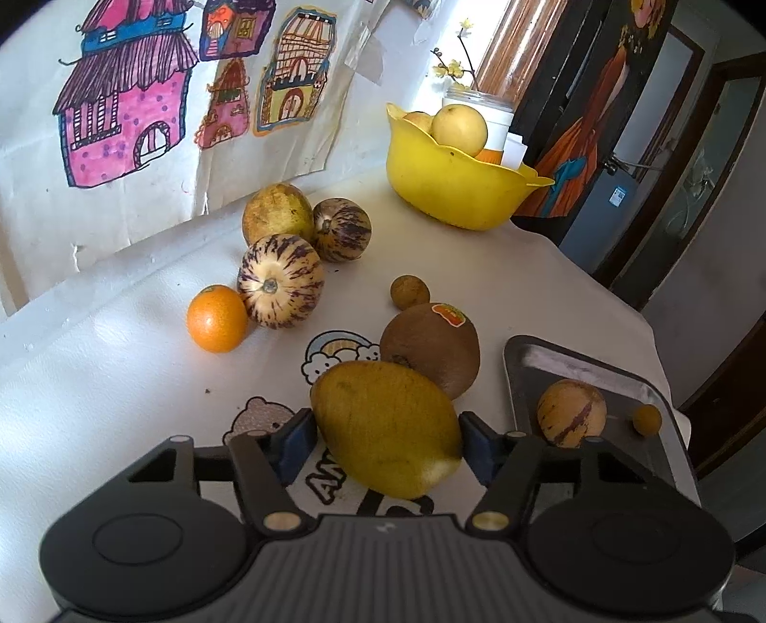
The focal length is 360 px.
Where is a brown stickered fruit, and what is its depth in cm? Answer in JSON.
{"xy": [432, 338], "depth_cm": 17.4}
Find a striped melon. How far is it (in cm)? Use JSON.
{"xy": [570, 409], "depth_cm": 19.4}
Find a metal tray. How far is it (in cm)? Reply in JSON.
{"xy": [535, 362], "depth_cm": 26.2}
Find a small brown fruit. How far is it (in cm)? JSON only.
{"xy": [647, 418], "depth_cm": 23.4}
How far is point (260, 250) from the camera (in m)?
0.173
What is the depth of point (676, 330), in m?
1.044
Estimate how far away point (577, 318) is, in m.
0.362
